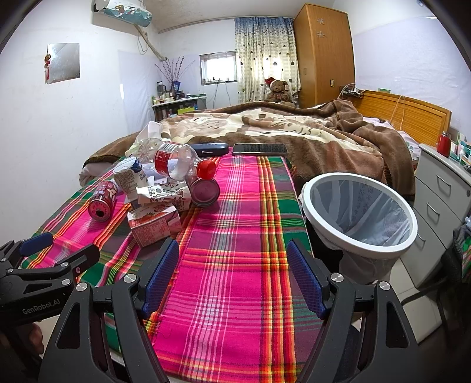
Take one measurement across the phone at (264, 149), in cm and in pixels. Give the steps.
Real size ≈ 15.6 cm
Endpoints: (233, 149), (287, 150)
Size in the image = sqrt((287 - 233)^2 + (150 - 149)^2) = 54 px
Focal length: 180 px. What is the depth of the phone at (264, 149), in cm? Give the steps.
Depth = focal length * real size / size in the image = 180 * 15.6 / 54 = 52.0 cm
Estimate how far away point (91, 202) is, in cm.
26.0
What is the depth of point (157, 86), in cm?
227.2
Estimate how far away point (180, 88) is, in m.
2.46
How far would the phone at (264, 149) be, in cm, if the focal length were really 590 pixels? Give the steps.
Depth = focal length * real size / size in the image = 590 * 15.6 / 54 = 170.4 cm
